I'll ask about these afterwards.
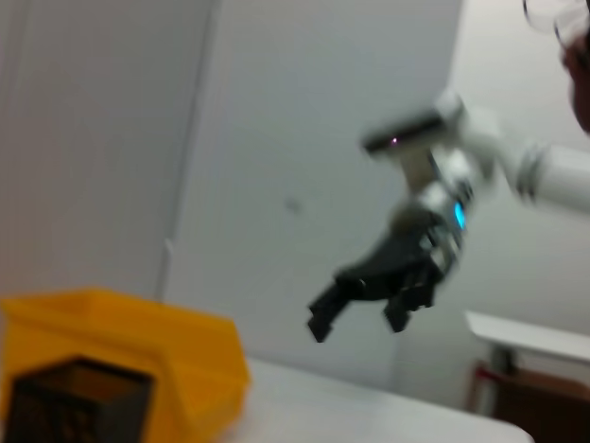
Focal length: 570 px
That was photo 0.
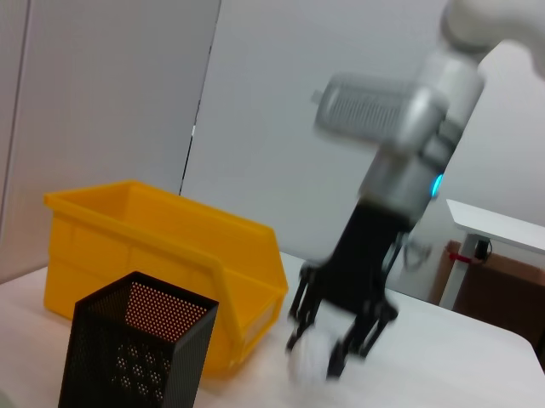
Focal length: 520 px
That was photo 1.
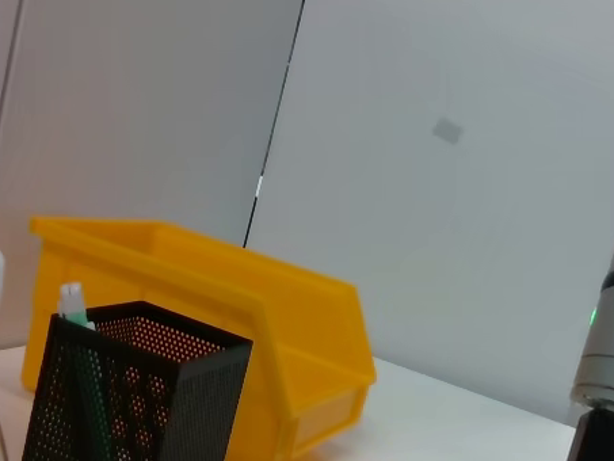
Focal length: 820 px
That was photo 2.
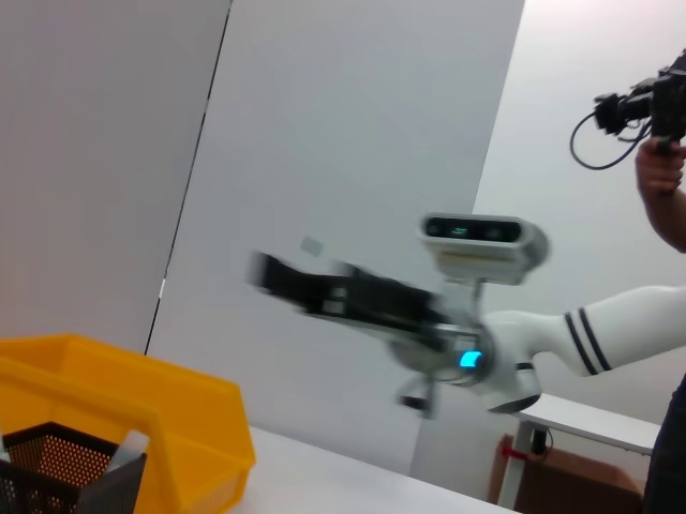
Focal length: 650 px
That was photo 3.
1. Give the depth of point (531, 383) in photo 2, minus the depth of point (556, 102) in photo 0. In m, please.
-1.73
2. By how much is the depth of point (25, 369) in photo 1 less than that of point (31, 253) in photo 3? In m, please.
0.23
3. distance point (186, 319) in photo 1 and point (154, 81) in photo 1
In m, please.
0.43
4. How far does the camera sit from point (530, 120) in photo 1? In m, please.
2.46
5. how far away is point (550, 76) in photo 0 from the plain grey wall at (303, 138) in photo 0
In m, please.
2.08
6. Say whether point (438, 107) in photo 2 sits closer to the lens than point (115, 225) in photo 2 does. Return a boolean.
False
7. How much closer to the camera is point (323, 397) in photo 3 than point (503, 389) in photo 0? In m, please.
1.40
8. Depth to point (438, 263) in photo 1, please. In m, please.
2.69
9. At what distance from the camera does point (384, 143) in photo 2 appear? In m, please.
0.91
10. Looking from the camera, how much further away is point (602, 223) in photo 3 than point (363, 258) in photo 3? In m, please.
1.74
